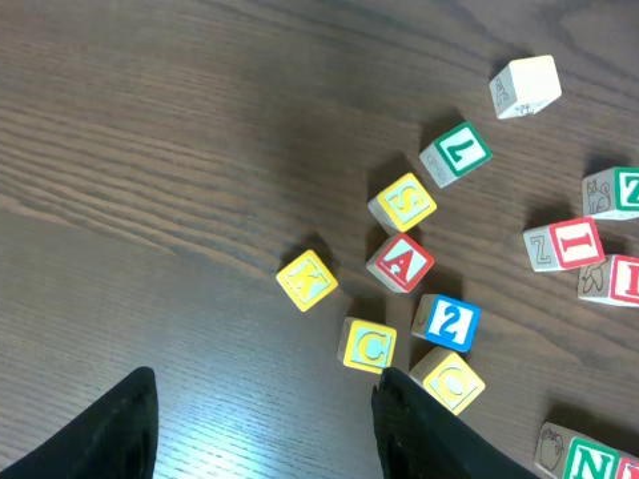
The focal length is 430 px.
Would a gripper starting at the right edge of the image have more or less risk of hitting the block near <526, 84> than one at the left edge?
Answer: more
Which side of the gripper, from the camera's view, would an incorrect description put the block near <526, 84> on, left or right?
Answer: left
